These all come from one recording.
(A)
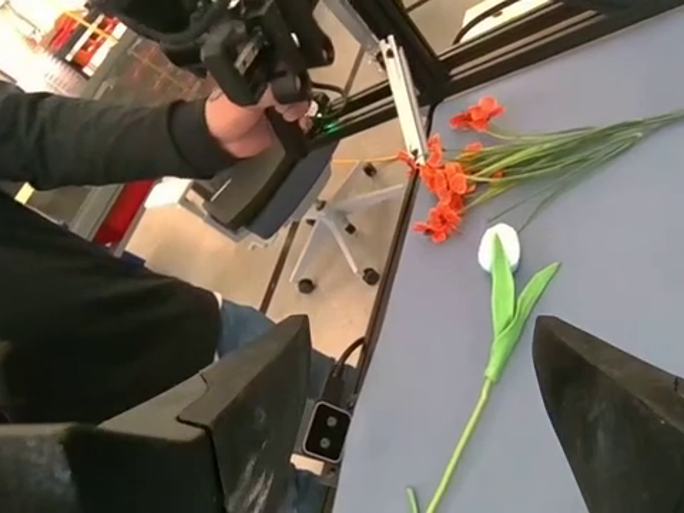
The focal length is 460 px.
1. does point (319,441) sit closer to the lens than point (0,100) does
Yes.
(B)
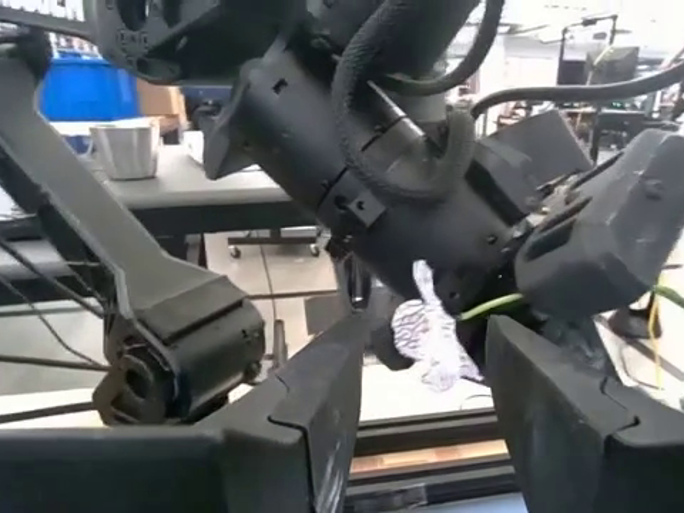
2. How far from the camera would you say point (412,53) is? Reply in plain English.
The camera sees point (412,53) at a depth of 0.157 m.
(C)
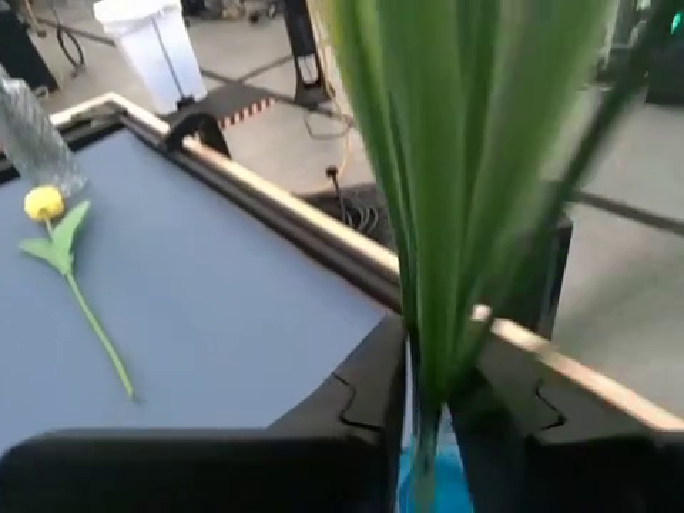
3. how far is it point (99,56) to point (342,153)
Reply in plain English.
The distance separating point (99,56) and point (342,153) is roughly 2.902 m.
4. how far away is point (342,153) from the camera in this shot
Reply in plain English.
The range from the camera to point (342,153) is 2.297 m.
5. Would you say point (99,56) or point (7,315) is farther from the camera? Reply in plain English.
Of point (99,56) and point (7,315), the camera is farther from point (99,56).
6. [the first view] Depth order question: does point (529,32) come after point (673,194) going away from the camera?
Yes.
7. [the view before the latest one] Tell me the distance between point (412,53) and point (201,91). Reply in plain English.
The distance separating point (412,53) and point (201,91) is roughly 0.097 m.
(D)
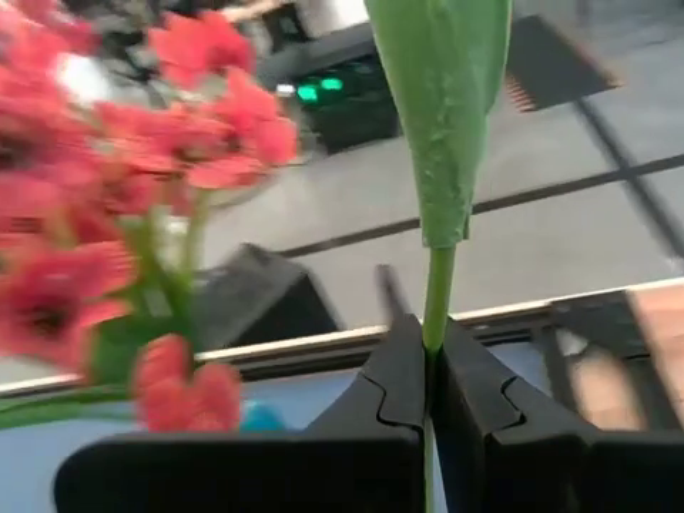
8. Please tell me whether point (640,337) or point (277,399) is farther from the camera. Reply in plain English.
Between point (640,337) and point (277,399), the greater distance from the camera belongs to point (277,399).
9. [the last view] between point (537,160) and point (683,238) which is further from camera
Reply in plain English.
Of point (537,160) and point (683,238), the more distant from the viewpoint is point (537,160).
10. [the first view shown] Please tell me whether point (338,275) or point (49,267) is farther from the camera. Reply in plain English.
Of point (338,275) and point (49,267), the more distant from the viewpoint is point (338,275).
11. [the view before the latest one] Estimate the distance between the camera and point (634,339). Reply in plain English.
The camera depth at point (634,339) is 1.224 m.
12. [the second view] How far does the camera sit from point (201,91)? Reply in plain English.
Point (201,91) lies at roughly 0.205 m from the camera.
